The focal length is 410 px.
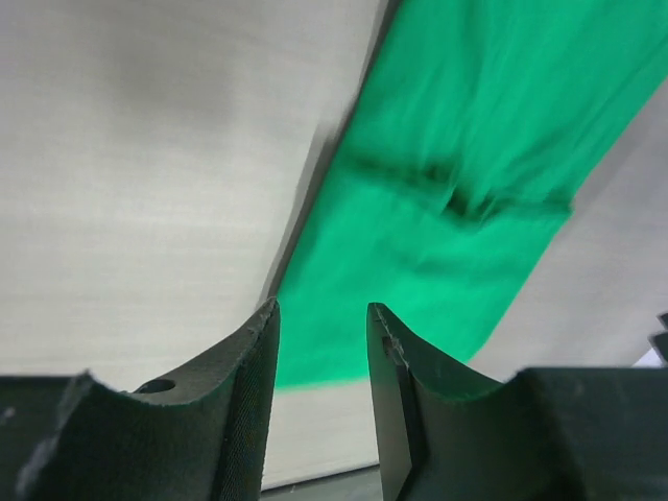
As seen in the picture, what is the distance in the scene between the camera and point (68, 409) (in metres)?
0.03

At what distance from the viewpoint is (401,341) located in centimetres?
9.8

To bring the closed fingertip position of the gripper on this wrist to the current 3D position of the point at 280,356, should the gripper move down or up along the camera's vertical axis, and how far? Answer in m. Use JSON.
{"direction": "down", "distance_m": 0.052}

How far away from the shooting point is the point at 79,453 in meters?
0.03

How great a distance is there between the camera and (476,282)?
33.1 centimetres

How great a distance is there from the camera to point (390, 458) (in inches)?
3.38

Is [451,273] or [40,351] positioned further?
[451,273]

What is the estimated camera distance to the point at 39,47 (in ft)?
0.48

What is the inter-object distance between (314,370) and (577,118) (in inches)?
9.75

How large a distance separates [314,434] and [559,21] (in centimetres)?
39.1

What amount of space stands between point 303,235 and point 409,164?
0.240 feet

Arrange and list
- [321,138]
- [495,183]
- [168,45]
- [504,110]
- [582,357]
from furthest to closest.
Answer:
[582,357] > [495,183] > [504,110] > [321,138] > [168,45]

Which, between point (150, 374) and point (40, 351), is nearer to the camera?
point (40, 351)

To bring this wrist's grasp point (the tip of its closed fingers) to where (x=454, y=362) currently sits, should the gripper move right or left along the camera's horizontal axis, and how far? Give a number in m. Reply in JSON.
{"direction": "right", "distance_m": 0.028}

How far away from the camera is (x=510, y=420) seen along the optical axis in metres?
0.04

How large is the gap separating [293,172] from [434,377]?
162 mm

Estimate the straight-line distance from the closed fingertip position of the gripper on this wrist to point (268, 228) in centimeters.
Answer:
9.6

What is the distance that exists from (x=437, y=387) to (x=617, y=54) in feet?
0.88

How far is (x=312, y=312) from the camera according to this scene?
0.906 ft

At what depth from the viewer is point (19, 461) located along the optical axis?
29 mm

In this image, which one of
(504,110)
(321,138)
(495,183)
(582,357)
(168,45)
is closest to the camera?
(168,45)

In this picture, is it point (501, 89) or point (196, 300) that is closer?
point (501, 89)

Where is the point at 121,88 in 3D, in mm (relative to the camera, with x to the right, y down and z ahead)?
(-86, -66, 164)

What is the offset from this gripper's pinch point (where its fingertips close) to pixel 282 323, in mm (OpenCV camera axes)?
(-30, 27, 114)

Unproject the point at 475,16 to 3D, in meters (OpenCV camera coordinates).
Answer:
(0.067, -0.113, 0.194)

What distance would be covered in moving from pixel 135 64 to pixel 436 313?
0.27 meters

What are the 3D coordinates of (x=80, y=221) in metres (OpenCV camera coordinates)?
(-0.120, -0.015, 0.191)
